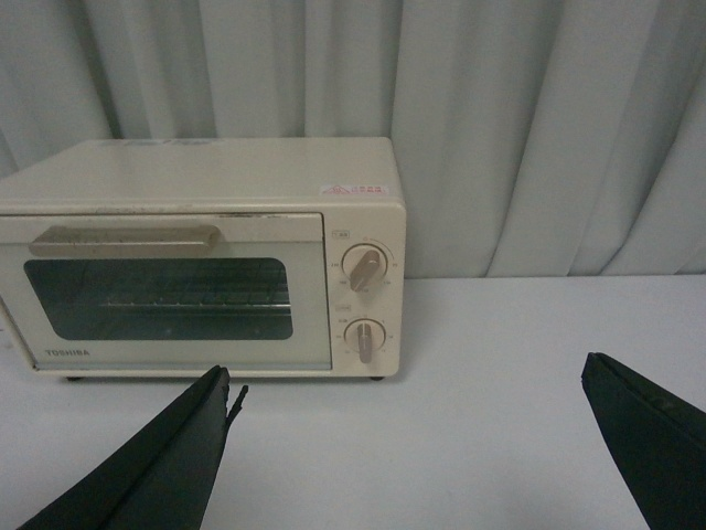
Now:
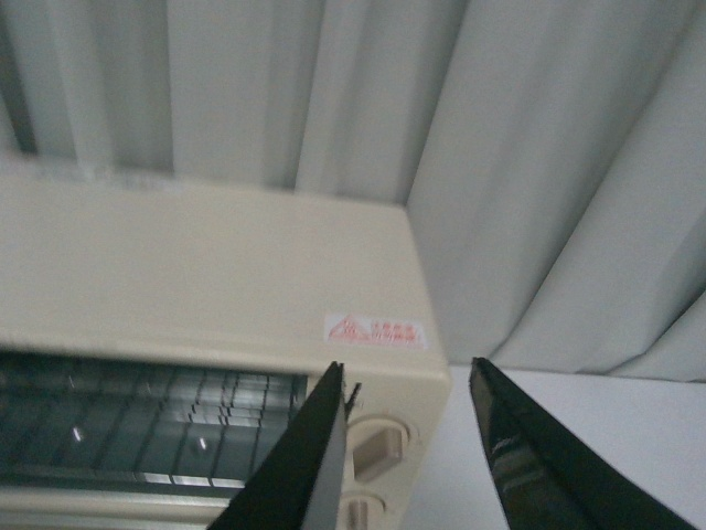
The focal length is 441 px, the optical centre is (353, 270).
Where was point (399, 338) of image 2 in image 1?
[370, 191]
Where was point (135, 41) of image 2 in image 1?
[182, 48]
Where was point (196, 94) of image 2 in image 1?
[227, 78]
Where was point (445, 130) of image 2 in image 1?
[406, 75]
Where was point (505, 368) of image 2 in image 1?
[504, 277]
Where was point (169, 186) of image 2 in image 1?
[215, 140]
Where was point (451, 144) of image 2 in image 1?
[413, 84]
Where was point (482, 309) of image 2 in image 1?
[470, 222]
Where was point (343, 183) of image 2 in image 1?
[339, 128]
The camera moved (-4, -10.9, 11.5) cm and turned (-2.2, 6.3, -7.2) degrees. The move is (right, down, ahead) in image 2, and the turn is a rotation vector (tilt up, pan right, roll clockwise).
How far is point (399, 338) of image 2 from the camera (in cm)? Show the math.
Match in image 1: (370, 191)
Lens distortion: small
With the camera's turn undone = (370, 191) rotated by (2.2, -6.3, 7.2) degrees = (332, 173)
Parallax in y = 173 − 338 = -165 px
Pixels from centre = 173 − 270 = -97 px
Depth = (focal length × move down − pixels from centre × move ahead) / parallax = (441 × (-10.9) − (-97) × 11.5) / (-165) = (-4806.9 − (-1115.5)) / (-165) = -3691.4 / (-165) = 22.4 cm
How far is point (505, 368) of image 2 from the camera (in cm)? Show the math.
Match in image 1: (504, 277)
Lens distortion: small
With the camera's turn undone = (504, 277) rotated by (2.2, -6.3, 7.2) degrees = (451, 275)
Parallax in y = 275 − 368 = -93 px
Pixels from centre = 275 − 270 = 5 px
Depth = (focal length × move down − pixels from centre × move ahead) / parallax = (441 × (-10.9) − 5 × 11.5) / (-93) = (-4806.9 − 57.5) / (-93) = -4864.4 / (-93) = 52.3 cm
